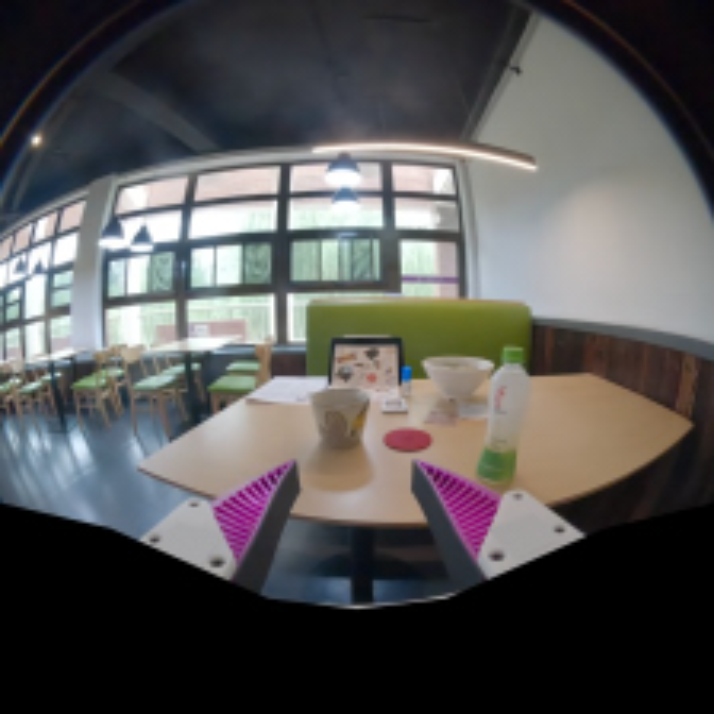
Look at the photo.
(1) Depth to the pale wooden table @ column 575, row 431, please.
[1] 88.3 cm [2] 377.0 cm [3] 42.7 cm [4] 182.5 cm
Solution: 3
(2) Depth to the green label @ column 495, row 463, please.
[1] 22.9 cm [2] 32.6 cm
Solution: 2
(3) Depth to the white bowl @ column 460, row 377, please.
[1] 130.5 cm [2] 31.6 cm [3] 64.3 cm [4] 264.9 cm
Solution: 3
